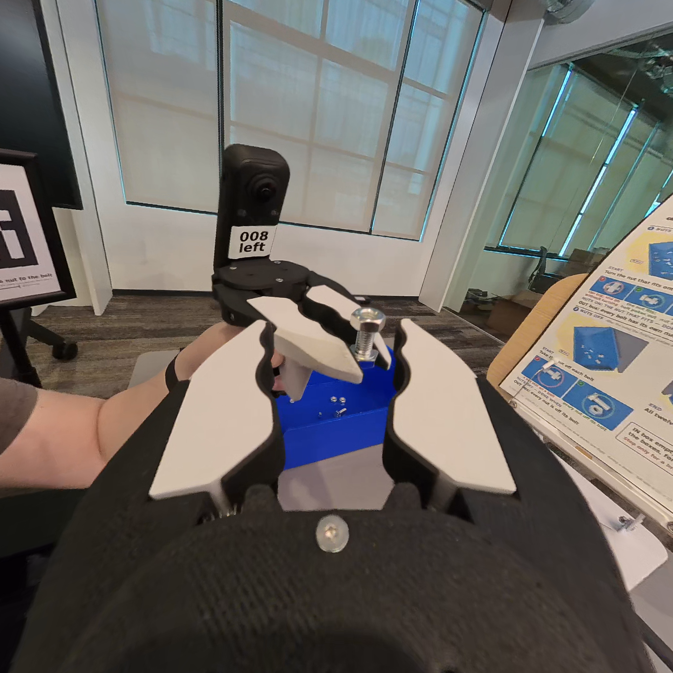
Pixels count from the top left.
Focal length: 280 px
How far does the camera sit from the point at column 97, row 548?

5.2 cm.

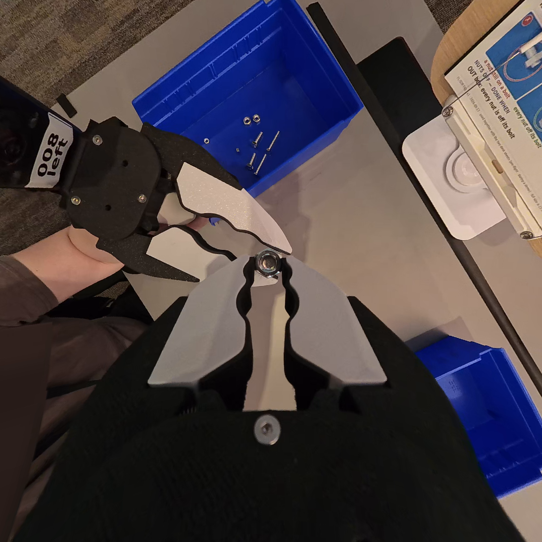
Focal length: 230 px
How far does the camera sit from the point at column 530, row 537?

45.8 cm.

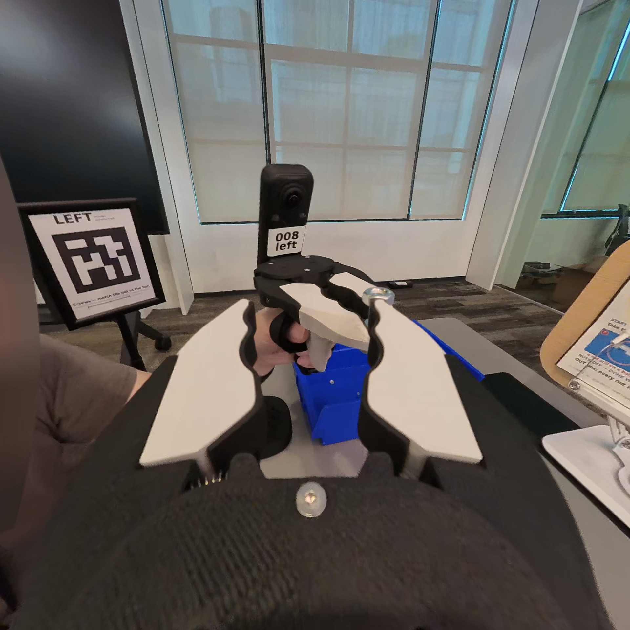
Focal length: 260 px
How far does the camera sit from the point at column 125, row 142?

106.2 cm.

